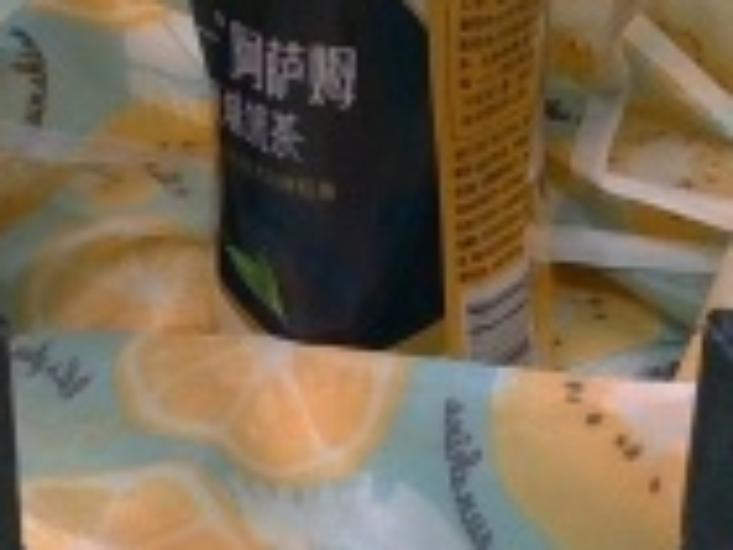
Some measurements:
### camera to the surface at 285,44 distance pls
146 millimetres

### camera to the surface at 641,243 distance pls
223 millimetres

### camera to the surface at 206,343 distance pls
184 millimetres

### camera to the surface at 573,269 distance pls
232 millimetres

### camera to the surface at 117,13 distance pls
215 millimetres

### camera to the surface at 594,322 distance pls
223 millimetres

